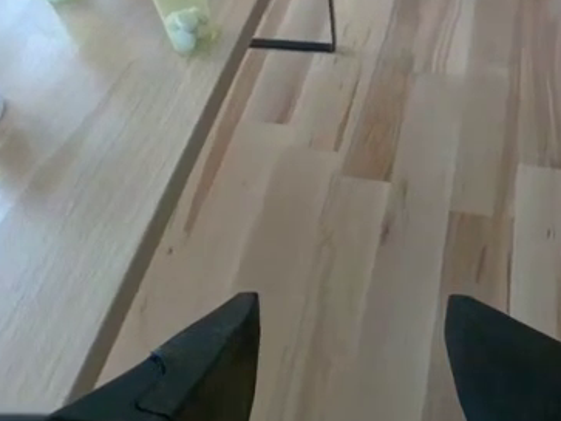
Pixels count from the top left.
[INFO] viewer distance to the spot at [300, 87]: 0.436 metres.
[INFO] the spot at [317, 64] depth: 0.449 metres.
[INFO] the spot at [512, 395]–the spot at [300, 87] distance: 0.386 metres.
